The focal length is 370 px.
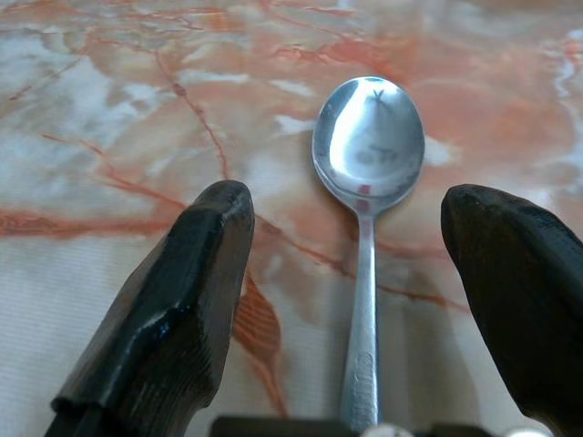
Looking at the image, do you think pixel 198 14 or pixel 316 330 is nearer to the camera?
pixel 316 330

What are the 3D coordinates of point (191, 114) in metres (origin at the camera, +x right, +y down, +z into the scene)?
(-0.047, -0.048, 0.175)

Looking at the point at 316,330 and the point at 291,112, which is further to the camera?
the point at 291,112

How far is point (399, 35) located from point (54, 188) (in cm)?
19.9

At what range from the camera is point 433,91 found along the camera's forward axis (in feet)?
0.601

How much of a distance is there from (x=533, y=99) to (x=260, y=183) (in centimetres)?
14.6

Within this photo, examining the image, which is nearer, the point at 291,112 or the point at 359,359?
the point at 359,359

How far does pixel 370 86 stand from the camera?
13.9cm

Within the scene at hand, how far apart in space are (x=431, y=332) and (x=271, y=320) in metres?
0.046

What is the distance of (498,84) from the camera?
0.622 feet

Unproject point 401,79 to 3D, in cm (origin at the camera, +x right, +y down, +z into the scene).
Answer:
(5.7, -7.0, 18.9)

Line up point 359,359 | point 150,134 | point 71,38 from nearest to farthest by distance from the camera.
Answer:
1. point 359,359
2. point 150,134
3. point 71,38

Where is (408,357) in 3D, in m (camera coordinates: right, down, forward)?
(0.032, 0.039, 0.100)

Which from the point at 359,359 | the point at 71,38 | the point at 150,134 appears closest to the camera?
the point at 359,359

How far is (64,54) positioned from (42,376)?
0.183m

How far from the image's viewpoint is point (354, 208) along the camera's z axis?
0.435 feet

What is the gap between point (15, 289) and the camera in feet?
0.378

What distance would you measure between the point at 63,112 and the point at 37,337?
118mm

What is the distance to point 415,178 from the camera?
0.136 m

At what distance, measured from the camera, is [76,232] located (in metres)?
0.130

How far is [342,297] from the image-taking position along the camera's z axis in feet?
0.372

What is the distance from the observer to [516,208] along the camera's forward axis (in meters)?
0.080

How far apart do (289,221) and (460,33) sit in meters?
0.174
